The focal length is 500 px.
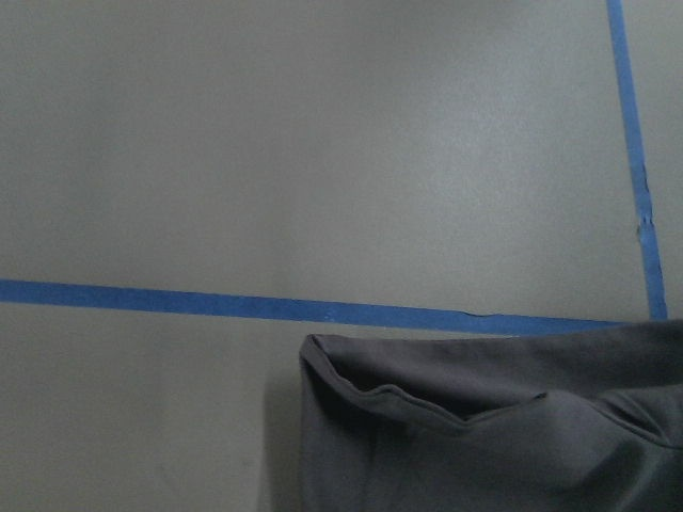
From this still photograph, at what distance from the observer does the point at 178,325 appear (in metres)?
0.223

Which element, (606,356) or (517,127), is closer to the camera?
(606,356)

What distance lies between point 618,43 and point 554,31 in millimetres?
40

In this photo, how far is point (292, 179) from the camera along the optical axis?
0.248m

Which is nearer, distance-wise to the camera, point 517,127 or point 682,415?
point 682,415

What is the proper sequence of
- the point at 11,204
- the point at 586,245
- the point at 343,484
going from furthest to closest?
the point at 586,245 > the point at 11,204 > the point at 343,484

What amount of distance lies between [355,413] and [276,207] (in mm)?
103

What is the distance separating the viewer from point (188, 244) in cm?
23.3

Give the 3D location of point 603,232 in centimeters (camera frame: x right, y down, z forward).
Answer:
(13.7, -1.4, 25.9)

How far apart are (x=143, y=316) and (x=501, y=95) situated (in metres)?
0.218

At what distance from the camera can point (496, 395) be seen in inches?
8.76

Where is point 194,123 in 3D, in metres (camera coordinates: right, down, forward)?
(-0.074, -0.068, 0.250)

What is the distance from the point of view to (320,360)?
218 millimetres

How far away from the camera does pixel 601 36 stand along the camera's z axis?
293 mm

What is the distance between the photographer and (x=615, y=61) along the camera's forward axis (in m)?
0.290

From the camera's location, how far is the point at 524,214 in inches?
10.09

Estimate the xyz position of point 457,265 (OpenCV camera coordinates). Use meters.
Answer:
(0.057, 0.003, 0.245)

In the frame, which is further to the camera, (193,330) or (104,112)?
(104,112)

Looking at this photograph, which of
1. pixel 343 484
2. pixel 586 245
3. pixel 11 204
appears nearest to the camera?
pixel 343 484

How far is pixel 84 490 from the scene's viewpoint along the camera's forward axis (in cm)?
20.2

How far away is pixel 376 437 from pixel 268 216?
114 mm

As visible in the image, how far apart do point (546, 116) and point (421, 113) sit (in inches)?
2.81

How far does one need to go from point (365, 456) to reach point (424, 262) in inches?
3.66
